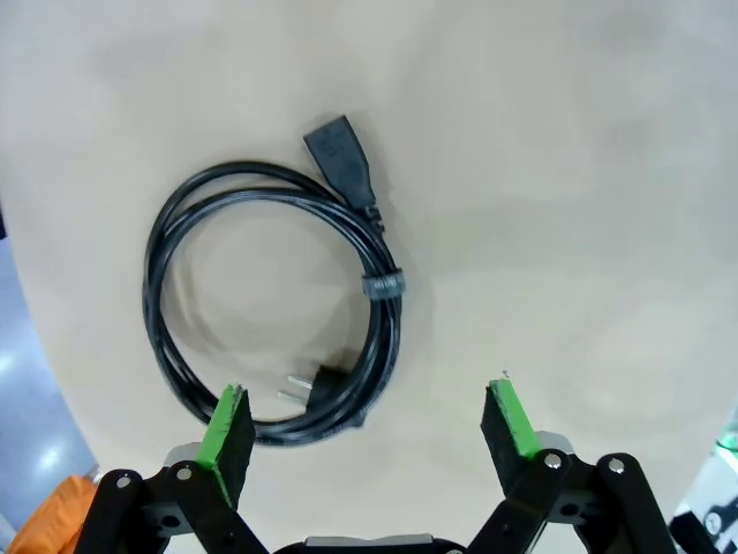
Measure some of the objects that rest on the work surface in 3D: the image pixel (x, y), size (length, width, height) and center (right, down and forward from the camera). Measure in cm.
- coiled black power cord: [348, 206]; [15.4, 15.2, 3.8]; [-5.9, 1.7, 21.5] cm

